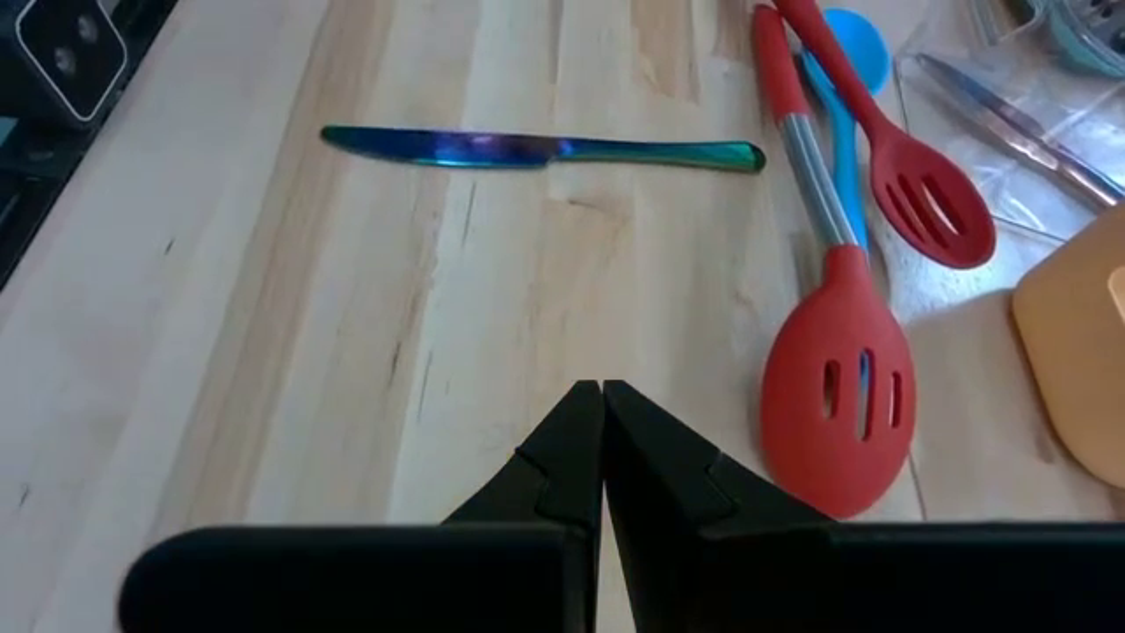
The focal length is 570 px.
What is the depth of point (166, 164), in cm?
22.9
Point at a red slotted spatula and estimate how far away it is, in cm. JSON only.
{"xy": [839, 391], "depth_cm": 22.2}
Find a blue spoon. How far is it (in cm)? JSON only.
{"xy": [855, 39], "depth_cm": 37.1}
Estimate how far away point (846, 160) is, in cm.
31.8
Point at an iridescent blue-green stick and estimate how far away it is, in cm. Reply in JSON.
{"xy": [537, 152], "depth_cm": 28.2}
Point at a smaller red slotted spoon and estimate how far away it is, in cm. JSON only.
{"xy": [932, 197], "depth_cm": 31.4}
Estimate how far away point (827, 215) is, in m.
0.264
